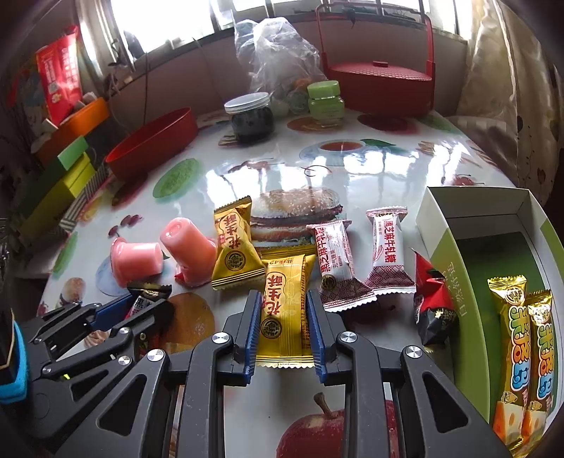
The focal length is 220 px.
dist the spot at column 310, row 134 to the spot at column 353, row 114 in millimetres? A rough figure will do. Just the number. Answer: 106
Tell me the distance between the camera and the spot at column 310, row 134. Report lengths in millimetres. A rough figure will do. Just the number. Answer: 277
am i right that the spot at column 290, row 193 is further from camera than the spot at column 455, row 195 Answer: yes
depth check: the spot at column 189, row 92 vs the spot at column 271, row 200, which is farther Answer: spot at column 189, row 92
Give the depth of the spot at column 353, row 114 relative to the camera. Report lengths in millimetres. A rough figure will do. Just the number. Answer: 307
